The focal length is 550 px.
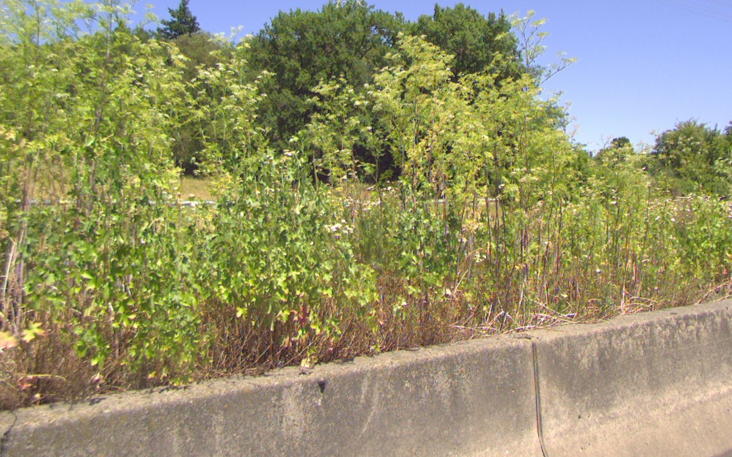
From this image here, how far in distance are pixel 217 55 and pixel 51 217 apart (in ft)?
4.18

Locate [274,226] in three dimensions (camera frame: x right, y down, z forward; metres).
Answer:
(-0.41, -0.01, 2.38)

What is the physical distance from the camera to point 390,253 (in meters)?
3.06

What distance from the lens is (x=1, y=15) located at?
2.17 metres

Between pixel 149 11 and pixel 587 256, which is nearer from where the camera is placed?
pixel 149 11

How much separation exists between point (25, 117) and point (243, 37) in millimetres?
1329

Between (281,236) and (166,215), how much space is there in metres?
0.70

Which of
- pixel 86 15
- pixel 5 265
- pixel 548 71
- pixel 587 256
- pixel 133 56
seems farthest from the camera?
pixel 587 256

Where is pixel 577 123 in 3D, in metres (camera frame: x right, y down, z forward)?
(1.35, -0.65, 3.56)

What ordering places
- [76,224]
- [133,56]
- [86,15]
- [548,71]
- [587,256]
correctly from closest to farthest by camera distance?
[76,224] < [86,15] < [133,56] < [548,71] < [587,256]

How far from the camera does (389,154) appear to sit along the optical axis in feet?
9.96

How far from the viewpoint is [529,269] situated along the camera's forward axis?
414 centimetres

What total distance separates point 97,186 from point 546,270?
3030mm

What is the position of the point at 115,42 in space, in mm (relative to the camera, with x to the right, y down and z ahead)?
(-1089, -778, 2265)

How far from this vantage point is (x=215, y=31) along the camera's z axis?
2.87 m

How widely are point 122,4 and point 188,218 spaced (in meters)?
0.93

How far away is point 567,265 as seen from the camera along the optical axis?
3.74 m

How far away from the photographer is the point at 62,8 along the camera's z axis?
2.20 meters

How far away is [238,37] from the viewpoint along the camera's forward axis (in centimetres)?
291

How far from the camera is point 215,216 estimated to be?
2.35m

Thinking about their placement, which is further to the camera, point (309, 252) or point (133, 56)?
point (309, 252)

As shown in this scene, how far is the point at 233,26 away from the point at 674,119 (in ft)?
213

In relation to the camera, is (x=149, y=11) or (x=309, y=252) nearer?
(x=149, y=11)
